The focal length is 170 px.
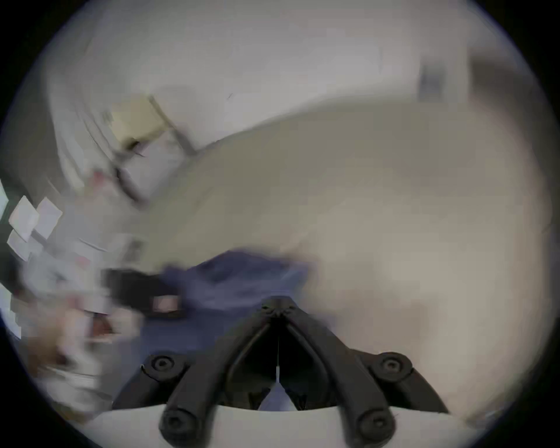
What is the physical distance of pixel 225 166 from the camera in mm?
650

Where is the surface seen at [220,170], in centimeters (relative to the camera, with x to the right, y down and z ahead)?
(-24.3, -22.0, 62.1)

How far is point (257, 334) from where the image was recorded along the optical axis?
64 millimetres

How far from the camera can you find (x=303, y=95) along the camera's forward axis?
713mm

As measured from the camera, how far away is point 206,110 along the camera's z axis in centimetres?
86.2

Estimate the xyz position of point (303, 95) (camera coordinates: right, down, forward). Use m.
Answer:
(0.125, -0.693, 0.713)

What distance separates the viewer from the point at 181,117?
92.0 centimetres

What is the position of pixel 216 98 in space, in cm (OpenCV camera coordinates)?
(-40.3, -80.0, 80.5)

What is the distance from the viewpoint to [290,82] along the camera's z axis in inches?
26.71

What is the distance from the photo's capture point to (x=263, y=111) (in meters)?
0.812

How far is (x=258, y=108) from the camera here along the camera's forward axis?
2.642 feet

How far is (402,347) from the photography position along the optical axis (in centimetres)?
15.8
